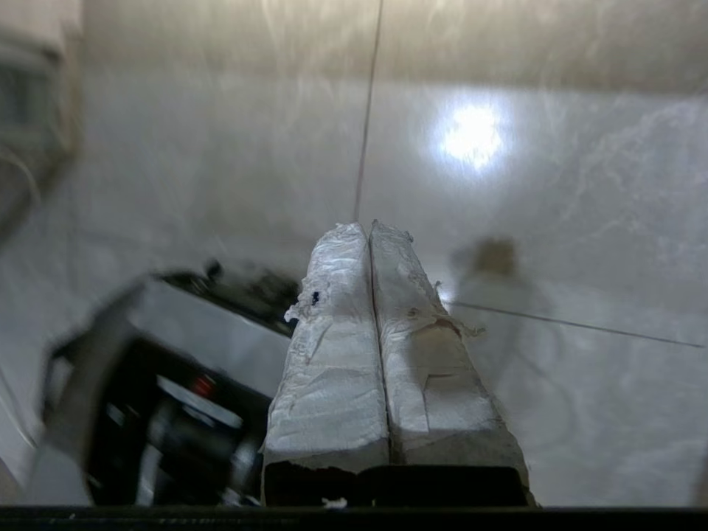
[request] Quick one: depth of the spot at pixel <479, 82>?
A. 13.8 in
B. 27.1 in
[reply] B.
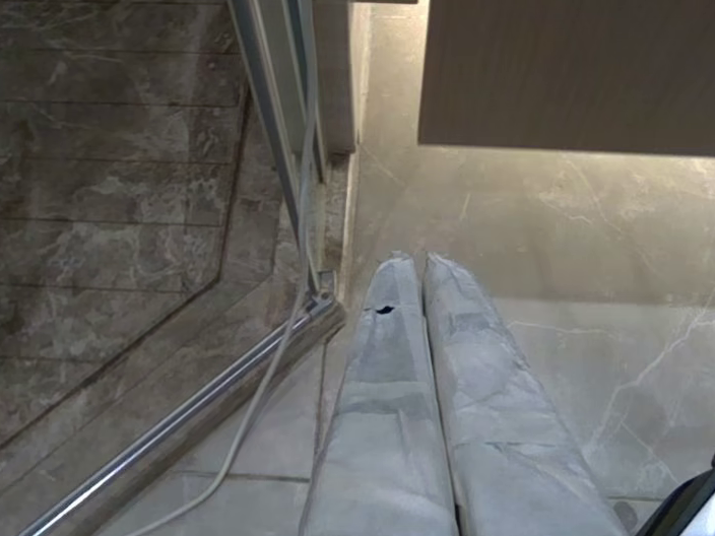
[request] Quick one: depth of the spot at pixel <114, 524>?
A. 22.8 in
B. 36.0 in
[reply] A.
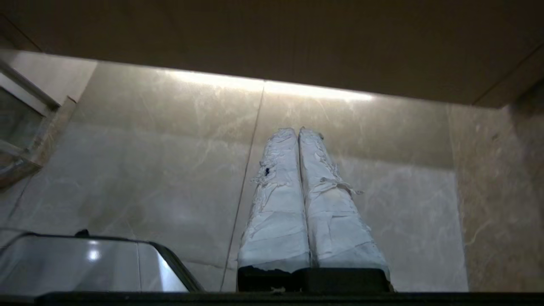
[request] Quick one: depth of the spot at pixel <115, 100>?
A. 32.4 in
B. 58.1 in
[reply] A.
